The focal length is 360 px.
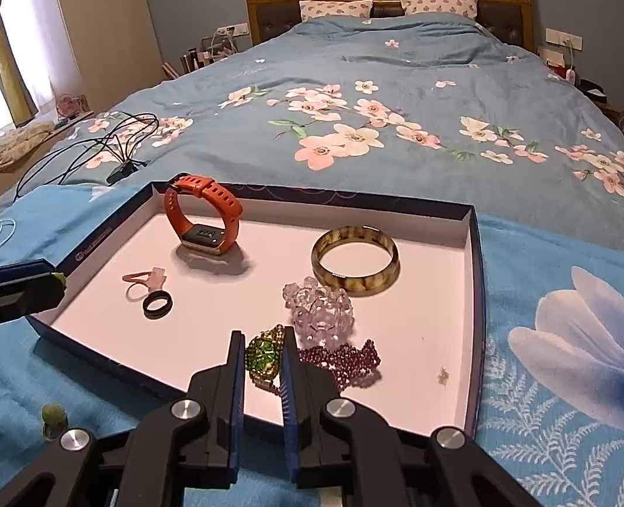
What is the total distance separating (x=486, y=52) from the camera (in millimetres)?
1308

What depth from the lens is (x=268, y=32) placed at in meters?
2.010

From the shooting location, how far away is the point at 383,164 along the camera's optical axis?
500mm

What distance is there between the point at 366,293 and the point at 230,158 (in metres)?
0.385

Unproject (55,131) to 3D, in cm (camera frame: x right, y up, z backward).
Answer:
(-165.1, 82.0, -180.9)

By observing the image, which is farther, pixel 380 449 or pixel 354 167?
pixel 354 167

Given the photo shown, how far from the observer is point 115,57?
6.776ft

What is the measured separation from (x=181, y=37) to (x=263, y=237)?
281.5 centimetres

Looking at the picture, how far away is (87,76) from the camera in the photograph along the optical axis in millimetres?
1898

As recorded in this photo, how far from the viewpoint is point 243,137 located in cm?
56.9

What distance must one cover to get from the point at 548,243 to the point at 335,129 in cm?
41.2

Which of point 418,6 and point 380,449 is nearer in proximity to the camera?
point 380,449

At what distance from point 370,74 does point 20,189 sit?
3.399 ft

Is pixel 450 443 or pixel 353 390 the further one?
pixel 353 390

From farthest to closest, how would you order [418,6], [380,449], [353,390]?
[418,6] → [353,390] → [380,449]

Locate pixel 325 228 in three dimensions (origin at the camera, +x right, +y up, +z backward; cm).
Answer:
(1.1, 2.0, -28.8)

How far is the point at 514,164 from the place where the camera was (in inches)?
20.71

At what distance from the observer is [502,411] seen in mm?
158

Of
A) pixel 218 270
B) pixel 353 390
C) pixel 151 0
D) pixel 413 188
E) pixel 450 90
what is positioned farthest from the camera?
pixel 151 0

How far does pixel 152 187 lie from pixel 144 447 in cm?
32.0

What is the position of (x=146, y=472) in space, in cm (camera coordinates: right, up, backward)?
(-2.8, -4.0, -5.1)

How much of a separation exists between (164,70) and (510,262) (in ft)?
10.191

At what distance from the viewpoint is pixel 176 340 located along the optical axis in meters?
0.213
